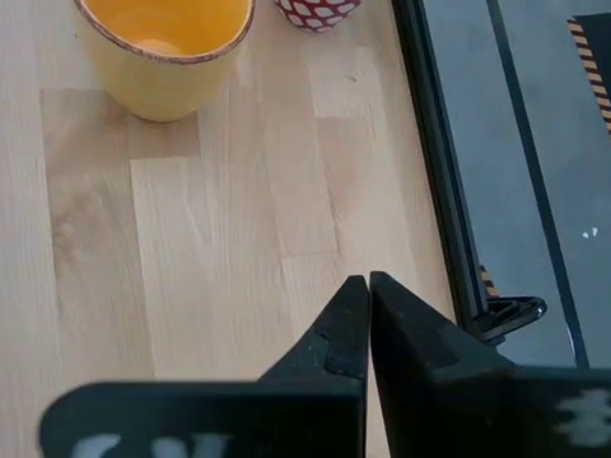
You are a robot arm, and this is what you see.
Which is the closer of the two, the point at (x=570, y=288) or the point at (x=425, y=283)? The point at (x=425, y=283)
What's the length of the vector from the point at (x=570, y=288) to the point at (x=4, y=213)? 1.808 m
Under 0.6 m from the camera, the point at (x=4, y=213)? Yes
camera to the point at (x=178, y=224) longer than camera to the point at (x=544, y=244)? No
I'm checking: the point at (x=493, y=416) further than 0.1 m from the camera? No
Less than 0.5 m from the camera: is that where the point at (x=260, y=249) is? Yes
how far the point at (x=493, y=416) from the point at (x=260, y=249) 0.259 m
